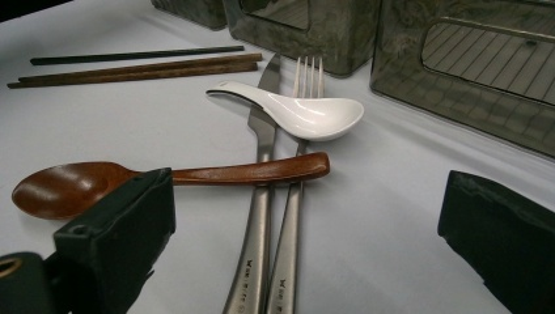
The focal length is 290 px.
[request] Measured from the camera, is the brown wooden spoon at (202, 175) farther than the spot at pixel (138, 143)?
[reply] no
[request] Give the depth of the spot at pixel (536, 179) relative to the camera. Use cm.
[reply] 15 cm
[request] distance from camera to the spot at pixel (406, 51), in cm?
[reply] 18 cm
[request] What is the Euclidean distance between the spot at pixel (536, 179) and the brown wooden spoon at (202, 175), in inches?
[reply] 7 in
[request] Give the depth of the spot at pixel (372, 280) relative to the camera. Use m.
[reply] 0.12 m
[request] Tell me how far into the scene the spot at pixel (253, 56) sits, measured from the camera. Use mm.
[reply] 258 mm
